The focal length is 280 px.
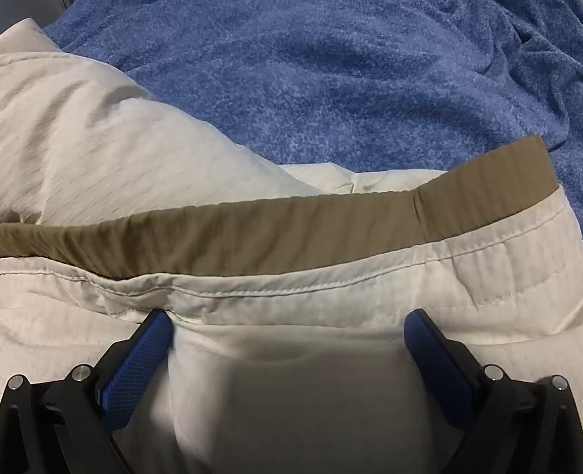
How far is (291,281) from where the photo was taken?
0.343 ft

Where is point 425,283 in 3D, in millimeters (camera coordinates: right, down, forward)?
(58, 20, 110)

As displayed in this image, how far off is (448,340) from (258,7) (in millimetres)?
318

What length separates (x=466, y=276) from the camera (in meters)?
0.103

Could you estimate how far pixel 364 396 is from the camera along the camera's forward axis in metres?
0.091

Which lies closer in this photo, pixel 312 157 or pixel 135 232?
pixel 135 232

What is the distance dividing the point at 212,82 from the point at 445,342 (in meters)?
0.205

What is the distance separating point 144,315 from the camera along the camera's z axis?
108 mm

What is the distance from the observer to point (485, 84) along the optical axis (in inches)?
6.06

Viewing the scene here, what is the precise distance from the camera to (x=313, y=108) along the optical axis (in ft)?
0.520

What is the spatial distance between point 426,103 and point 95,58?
32.6cm

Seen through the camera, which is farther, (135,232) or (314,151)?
(314,151)

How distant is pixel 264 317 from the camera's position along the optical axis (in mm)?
108

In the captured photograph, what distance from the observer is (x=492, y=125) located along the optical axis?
13.3 cm

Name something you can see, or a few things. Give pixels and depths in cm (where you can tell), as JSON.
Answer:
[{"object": "tan band", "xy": [266, 231]}, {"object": "blue blanket", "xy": [356, 55], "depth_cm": 15.7}]

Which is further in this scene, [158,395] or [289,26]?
[289,26]

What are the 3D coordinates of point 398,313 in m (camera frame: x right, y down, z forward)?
(0.046, 0.033, 0.111)

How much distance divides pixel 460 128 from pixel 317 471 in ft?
0.629
